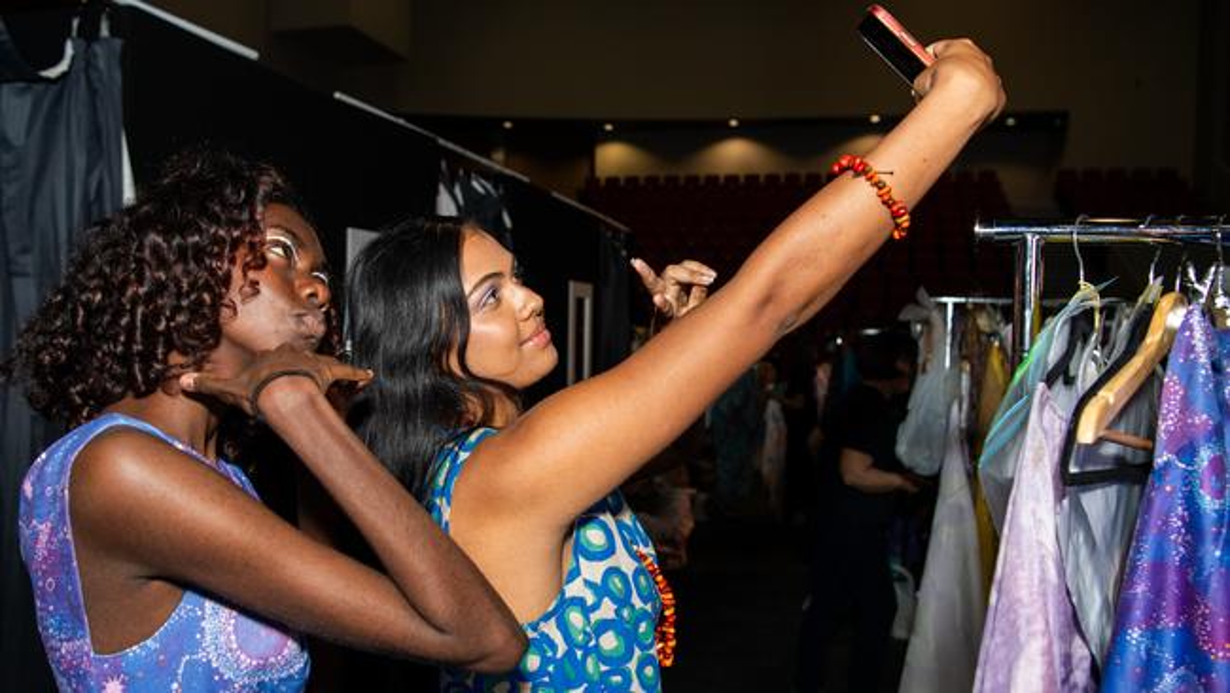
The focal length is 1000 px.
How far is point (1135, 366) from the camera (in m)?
1.296
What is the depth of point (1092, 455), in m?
1.323
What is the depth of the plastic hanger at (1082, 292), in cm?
148.7
